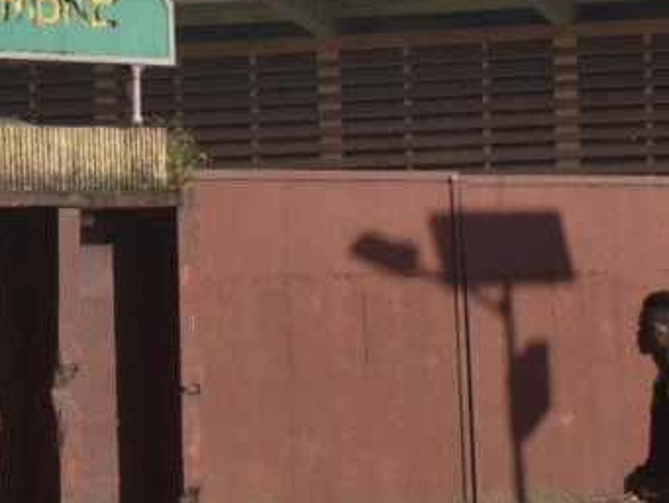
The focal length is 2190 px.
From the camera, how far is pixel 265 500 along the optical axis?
1609cm

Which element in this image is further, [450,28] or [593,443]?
[450,28]

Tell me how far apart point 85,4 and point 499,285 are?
407 cm

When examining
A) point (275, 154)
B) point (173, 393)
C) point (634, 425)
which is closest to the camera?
point (173, 393)

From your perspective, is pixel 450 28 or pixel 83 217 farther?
pixel 450 28

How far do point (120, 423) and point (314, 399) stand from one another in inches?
61.0

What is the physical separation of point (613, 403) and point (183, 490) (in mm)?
4365

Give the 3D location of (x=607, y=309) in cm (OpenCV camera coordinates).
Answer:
(226, 48, 1819)

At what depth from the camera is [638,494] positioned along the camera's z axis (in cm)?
834

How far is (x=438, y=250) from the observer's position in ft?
56.1

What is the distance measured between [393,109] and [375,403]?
35.4 ft

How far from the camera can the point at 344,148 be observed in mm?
27115

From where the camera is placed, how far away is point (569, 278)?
58.7 ft

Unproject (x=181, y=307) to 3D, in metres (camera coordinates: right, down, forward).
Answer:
(-1.08, 0.40, 15.53)

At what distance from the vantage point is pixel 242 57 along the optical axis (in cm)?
2748

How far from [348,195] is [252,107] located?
11.0 meters

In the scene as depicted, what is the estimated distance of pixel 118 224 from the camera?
1586 cm

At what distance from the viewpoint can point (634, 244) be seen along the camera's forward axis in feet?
60.6

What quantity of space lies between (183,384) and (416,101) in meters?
12.0

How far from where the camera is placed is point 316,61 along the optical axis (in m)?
27.3

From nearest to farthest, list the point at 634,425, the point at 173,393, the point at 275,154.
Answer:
1. the point at 173,393
2. the point at 634,425
3. the point at 275,154

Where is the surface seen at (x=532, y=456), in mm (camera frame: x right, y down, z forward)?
(1594, 1649, 17622)
